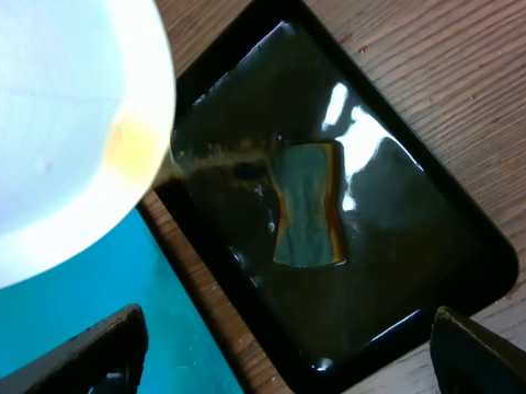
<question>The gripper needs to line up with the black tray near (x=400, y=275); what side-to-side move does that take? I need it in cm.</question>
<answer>Right by 8.7 cm.</answer>
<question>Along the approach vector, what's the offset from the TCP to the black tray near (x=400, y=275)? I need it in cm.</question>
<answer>15.3 cm.</answer>
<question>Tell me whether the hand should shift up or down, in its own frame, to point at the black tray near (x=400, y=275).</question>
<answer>Down.</answer>
